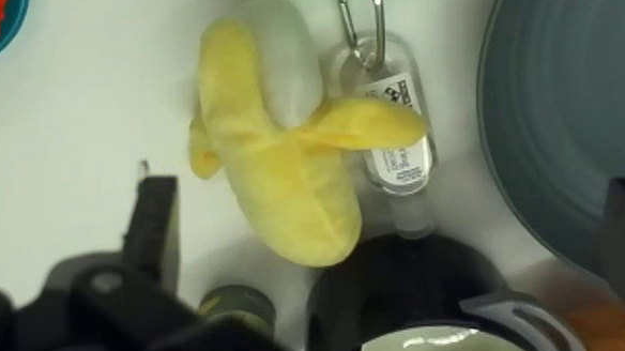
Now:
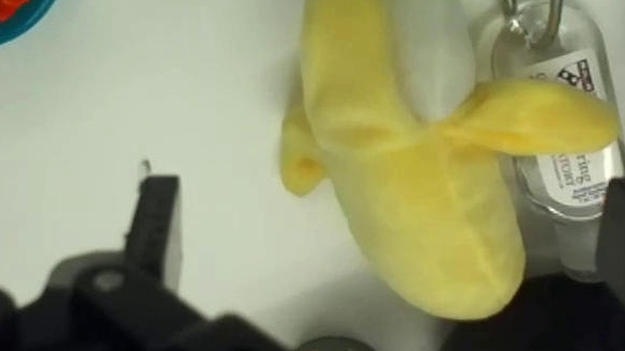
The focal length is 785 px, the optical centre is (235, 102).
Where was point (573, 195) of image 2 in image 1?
[397, 176]
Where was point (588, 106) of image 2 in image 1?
[401, 115]
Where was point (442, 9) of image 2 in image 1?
[297, 48]
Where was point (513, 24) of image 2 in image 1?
[355, 53]
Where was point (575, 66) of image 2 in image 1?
[397, 85]
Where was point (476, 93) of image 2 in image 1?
[322, 107]
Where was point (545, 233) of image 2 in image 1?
[381, 205]
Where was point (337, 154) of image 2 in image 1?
[225, 151]
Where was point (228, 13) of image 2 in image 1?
[148, 43]
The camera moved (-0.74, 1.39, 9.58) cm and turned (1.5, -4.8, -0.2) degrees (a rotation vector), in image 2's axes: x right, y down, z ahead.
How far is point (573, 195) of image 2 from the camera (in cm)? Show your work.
Match in image 1: (397, 176)
Lens distortion: small
Without the rotation = (397, 176) rotated by (-1.5, 4.8, 0.2) degrees = (467, 199)
Parallax in x = 467 − 573 = -106 px
Pixels from centre = 467 − 235 = 232 px
Depth = (focal length × move right − pixels from centre × move ahead) / parallax = (785 × (-0.74) − 232 × 9.58) / (-106) = (-580.9 − 2222.56) / (-106) = -2803.46 / (-106) = 26.4 cm
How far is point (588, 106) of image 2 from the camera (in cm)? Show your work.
Match in image 1: (401, 115)
Lens distortion: small
Without the rotation = (401, 115) rotated by (-1.5, 4.8, 0.2) degrees = (471, 137)
Parallax in x = 471 − 588 = -117 px
Pixels from centre = 471 − 235 = 236 px
Depth = (focal length × move right − pixels from centre × move ahead) / parallax = (785 × (-0.74) − 236 × 9.58) / (-117) = (-580.9 − 2260.88) / (-117) = -2841.78 / (-117) = 24.3 cm
